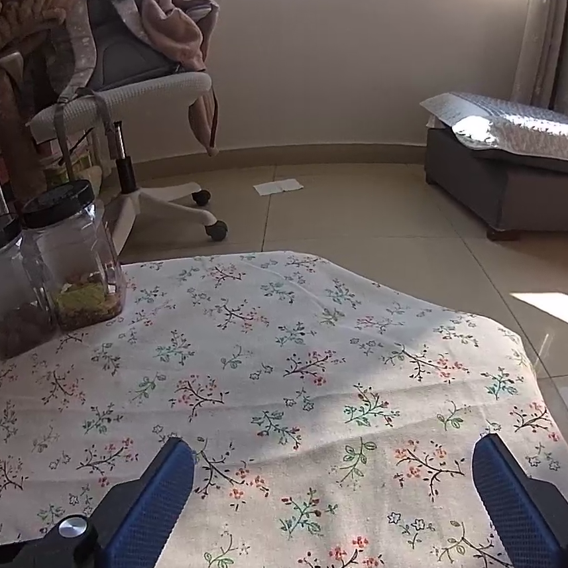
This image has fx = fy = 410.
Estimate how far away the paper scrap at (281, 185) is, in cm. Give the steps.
Real size ≈ 16.6 cm
Opposite edges: (256, 190), (299, 182)
Apparent size = √((299 − 256)² + (190 − 182)²) = 44 px
Depth = focal length × real size / apparent size = 410 × 16.6 / 44 = 154.7 cm
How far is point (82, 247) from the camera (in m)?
0.393
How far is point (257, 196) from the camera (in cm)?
139.6
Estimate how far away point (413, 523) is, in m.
0.262
